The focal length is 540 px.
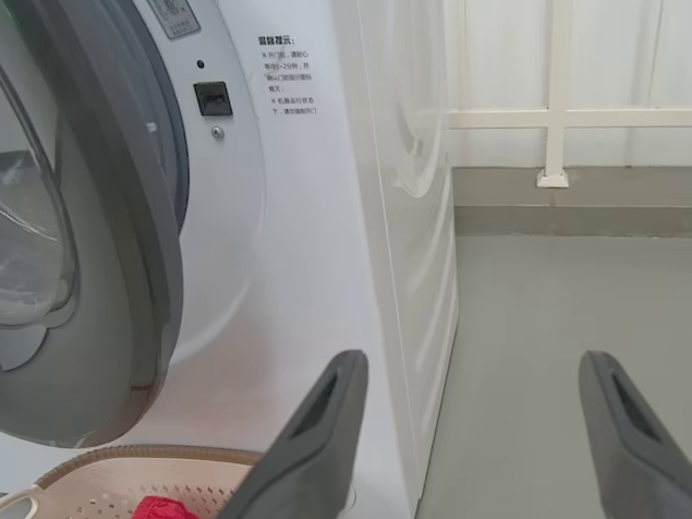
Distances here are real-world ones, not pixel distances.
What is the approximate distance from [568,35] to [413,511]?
1.039m

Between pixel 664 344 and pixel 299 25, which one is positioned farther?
pixel 664 344

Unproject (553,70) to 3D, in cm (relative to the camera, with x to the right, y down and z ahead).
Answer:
(46.0, -42.5, 118.3)

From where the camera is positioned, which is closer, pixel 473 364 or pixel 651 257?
pixel 473 364

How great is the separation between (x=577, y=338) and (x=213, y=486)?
0.621 meters

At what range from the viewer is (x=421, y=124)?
611mm

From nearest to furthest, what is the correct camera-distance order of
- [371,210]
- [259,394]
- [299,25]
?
[299,25] < [371,210] < [259,394]

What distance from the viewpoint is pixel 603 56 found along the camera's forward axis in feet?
4.100

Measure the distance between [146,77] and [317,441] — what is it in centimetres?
39.5

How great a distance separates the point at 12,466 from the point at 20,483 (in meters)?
0.035

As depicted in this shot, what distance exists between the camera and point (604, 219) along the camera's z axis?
1175 millimetres

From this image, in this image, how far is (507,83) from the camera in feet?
4.365

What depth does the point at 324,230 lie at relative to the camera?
419mm

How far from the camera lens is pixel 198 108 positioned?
0.424 m

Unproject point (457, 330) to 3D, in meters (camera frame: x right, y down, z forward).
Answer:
(0.199, 0.129, 0.949)

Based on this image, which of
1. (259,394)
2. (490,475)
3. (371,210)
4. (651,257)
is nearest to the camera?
(371,210)

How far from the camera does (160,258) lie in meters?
0.337

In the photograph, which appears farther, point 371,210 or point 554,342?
point 554,342

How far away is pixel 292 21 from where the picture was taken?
14.12 inches

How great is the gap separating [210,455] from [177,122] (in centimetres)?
33.4

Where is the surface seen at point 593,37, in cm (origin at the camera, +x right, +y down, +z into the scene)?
(58.1, -52.9, 124.0)

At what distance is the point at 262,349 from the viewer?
1.625 ft

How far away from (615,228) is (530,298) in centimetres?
34.2
